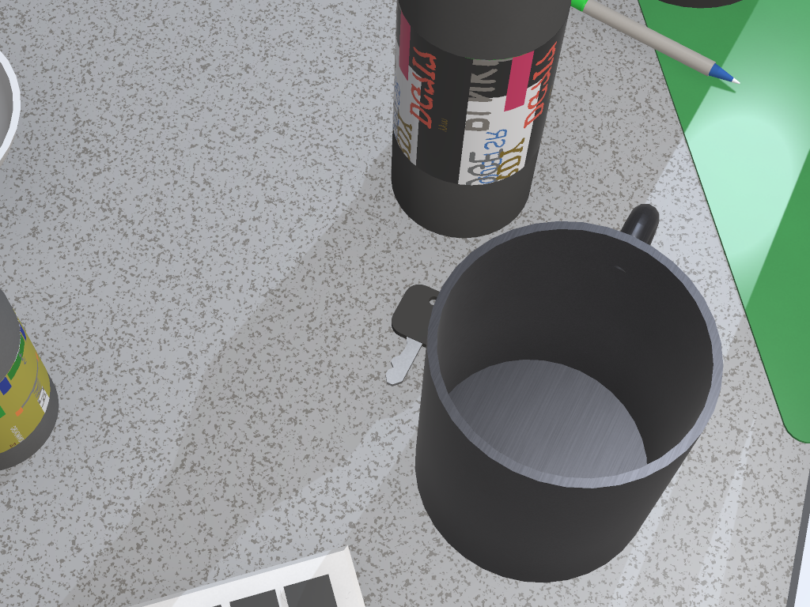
Prompt: What's the camera's distance to the key at (x=410, y=329) (mm)? Digits only.
Response: 484

Prompt: What's the distance to the mug at (x=561, y=394) from the camera position (mm)? Digits only.
Response: 471

Prompt: how far away is the key at (x=410, y=329) from the pen at (x=652, y=39)
In mm, please. Digits only.
Response: 183

Prompt: Which sits further from the lens, the pen at (x=652, y=39) or point (x=574, y=388)?
Response: pen at (x=652, y=39)

